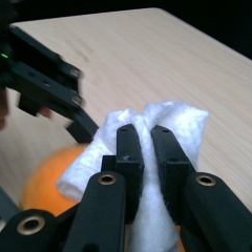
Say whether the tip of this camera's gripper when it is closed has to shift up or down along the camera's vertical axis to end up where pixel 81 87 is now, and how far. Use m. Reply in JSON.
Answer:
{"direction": "up", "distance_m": 0.066}

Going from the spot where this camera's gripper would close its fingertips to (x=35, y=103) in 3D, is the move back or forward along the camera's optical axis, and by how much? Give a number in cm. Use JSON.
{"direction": "forward", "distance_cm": 5.3}

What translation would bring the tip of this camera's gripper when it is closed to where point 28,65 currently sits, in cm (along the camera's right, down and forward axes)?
(-7.5, -4.9, 4.7)

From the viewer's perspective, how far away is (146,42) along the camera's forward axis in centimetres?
50.0

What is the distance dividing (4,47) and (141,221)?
0.131 m

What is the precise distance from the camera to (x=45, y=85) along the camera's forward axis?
144mm

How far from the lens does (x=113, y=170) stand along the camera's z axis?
0.082 metres

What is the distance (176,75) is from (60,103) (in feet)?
1.029

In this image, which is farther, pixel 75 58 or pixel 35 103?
pixel 75 58

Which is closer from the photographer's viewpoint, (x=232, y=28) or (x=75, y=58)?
(x=75, y=58)

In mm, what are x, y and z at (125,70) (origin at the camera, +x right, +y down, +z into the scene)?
(-1, -98, 406)

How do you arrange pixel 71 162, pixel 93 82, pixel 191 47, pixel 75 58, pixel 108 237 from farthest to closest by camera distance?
pixel 191 47 → pixel 75 58 → pixel 93 82 → pixel 71 162 → pixel 108 237

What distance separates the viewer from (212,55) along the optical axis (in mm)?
497

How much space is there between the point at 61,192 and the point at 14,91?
276 mm

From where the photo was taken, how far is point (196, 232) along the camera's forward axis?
63 millimetres

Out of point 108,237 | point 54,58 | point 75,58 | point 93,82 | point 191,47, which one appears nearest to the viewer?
point 108,237

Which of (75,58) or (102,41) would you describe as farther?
(102,41)

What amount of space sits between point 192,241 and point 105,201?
0.092 feet

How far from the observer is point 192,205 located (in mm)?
63

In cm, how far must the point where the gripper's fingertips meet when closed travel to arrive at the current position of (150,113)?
1.9

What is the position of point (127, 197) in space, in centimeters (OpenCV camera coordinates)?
(0.0, 2.4, 7.6)

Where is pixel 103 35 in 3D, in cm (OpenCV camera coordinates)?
(-5.0, -19.9, 49.8)

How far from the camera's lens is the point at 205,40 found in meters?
0.554

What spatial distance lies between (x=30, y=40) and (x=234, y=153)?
27.1cm

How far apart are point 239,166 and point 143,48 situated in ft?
0.996

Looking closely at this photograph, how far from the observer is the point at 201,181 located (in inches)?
2.68

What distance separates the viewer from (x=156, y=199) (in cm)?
7.7
